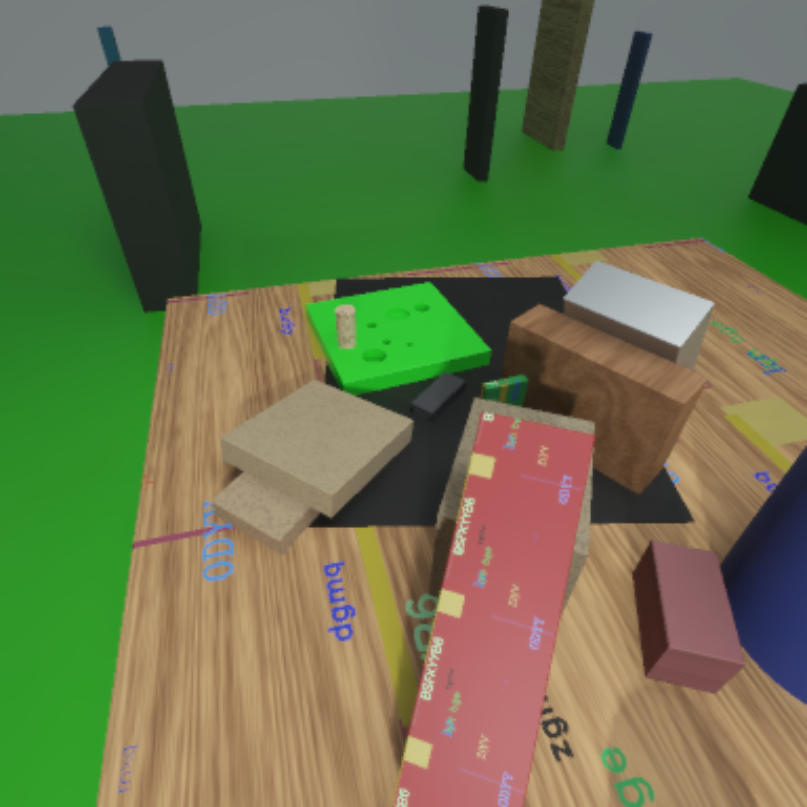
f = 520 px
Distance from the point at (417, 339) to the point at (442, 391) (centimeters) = 7.8 centimetres
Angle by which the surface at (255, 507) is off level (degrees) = 0 degrees
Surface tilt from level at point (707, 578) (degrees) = 0 degrees
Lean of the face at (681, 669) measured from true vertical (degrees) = 0 degrees
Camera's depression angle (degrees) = 41 degrees
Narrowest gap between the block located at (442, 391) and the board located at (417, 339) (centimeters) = 0.9 centimetres
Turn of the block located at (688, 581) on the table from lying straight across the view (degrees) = 78 degrees
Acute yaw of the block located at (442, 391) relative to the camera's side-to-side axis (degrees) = 54 degrees
